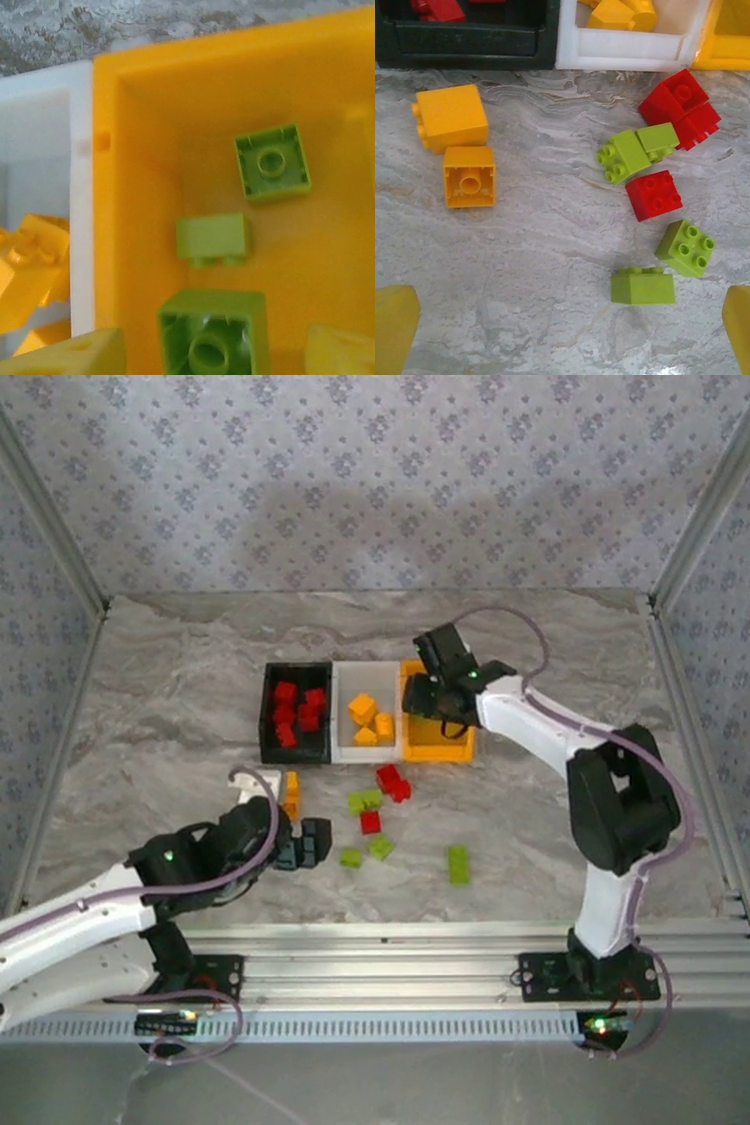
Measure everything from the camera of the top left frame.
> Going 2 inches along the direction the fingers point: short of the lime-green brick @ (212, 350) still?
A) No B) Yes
A
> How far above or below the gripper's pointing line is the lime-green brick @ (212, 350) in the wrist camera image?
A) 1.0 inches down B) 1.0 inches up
A
